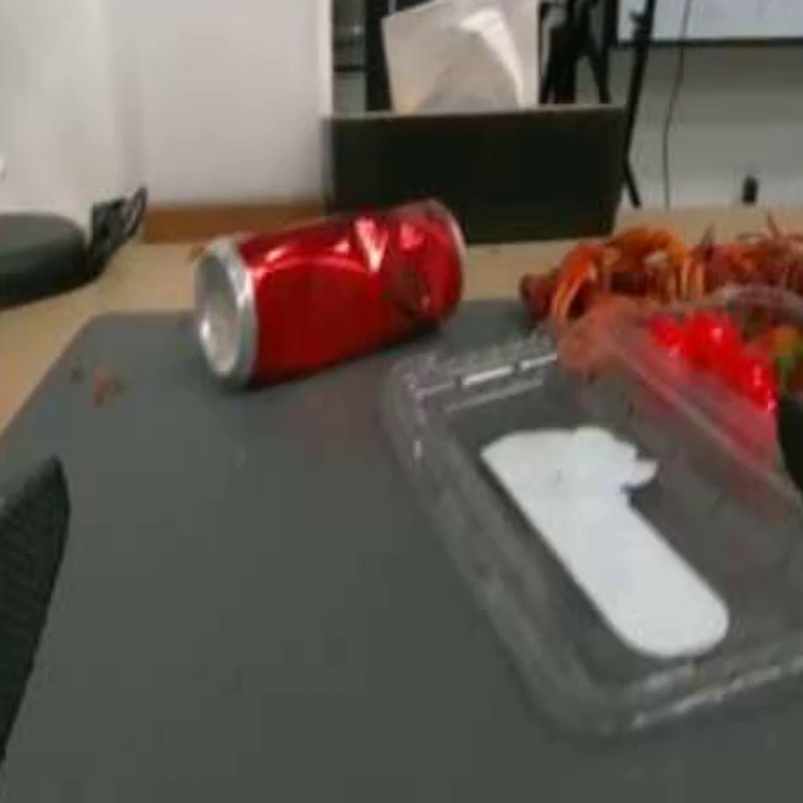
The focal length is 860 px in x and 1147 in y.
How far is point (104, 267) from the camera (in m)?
0.648
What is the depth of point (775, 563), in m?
0.269
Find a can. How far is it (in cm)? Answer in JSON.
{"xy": [308, 297], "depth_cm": 42.7}
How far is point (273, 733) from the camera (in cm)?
22.7
